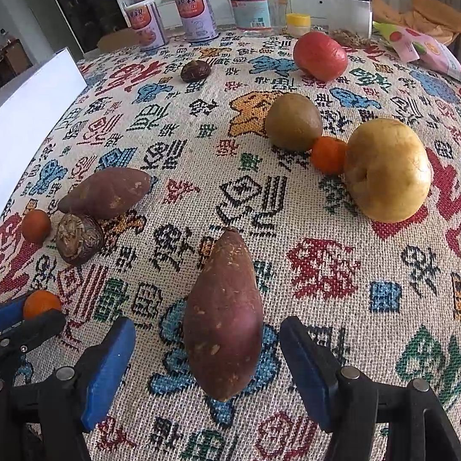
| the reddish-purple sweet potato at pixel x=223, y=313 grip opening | 4 centimetres |
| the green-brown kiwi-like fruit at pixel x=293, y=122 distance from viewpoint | 17 centimetres |
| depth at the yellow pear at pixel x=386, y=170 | 11 centimetres |
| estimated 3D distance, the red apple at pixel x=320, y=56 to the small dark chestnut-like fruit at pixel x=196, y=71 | 16 centimetres |
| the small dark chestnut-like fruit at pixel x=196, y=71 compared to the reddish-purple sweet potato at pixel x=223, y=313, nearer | the reddish-purple sweet potato |
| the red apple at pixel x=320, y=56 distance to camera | 21 centimetres |
